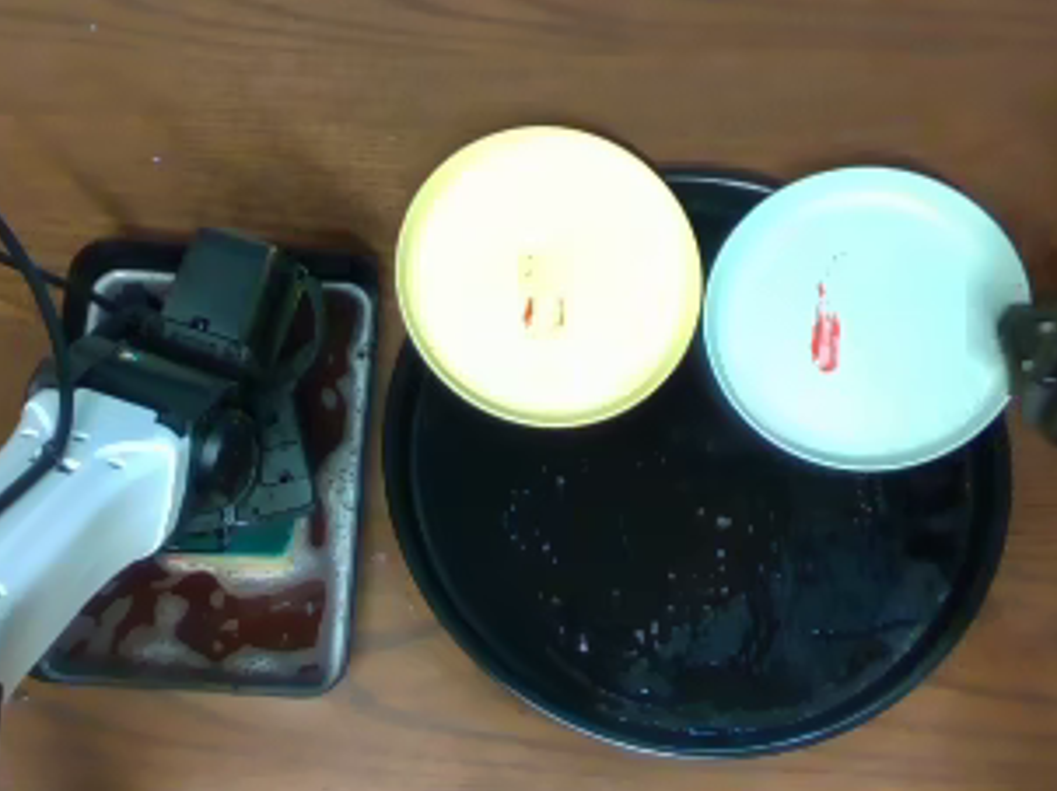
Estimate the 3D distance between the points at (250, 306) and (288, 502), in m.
0.147
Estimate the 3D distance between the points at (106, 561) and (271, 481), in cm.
22.7
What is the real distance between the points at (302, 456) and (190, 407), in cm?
19.2
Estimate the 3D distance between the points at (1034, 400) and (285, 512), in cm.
37.9
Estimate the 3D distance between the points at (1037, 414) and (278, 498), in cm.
38.4
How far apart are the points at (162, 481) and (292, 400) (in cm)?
21.8
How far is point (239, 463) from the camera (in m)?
0.679
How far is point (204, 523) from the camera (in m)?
0.817
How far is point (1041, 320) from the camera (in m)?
0.819
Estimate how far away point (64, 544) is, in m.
0.543
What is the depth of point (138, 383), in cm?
63.8
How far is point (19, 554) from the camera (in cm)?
52.5
